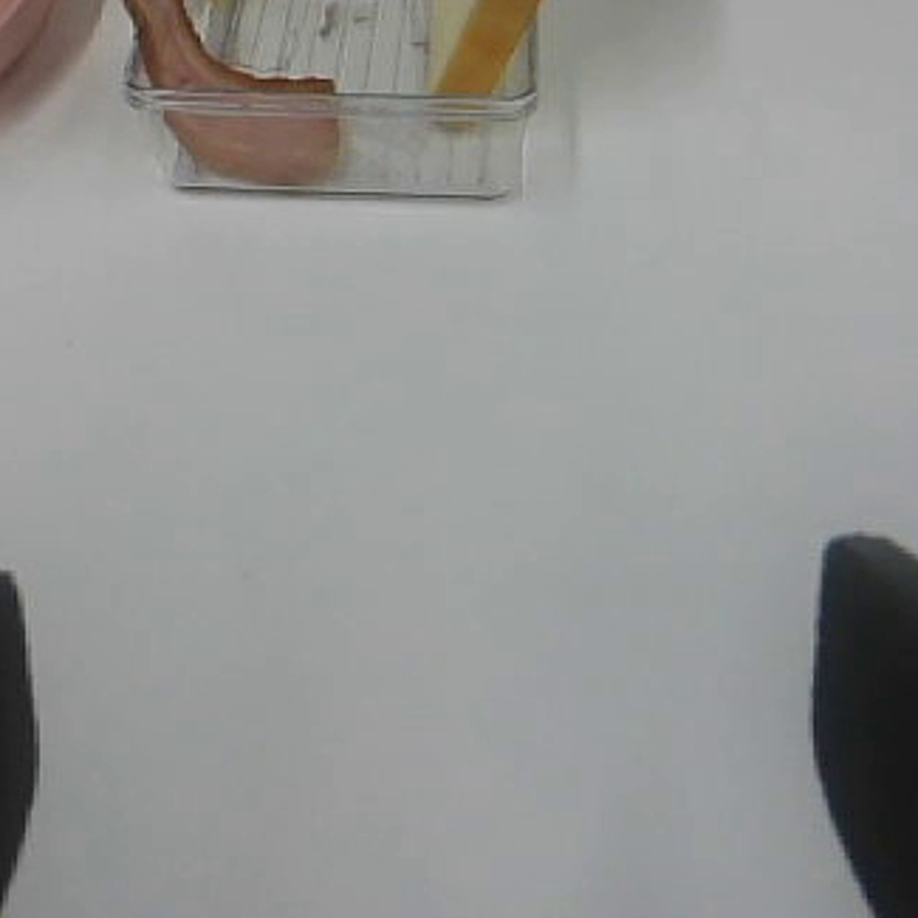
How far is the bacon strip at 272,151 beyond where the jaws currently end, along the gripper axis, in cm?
35.1 cm

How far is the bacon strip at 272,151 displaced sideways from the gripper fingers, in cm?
3.5 cm left

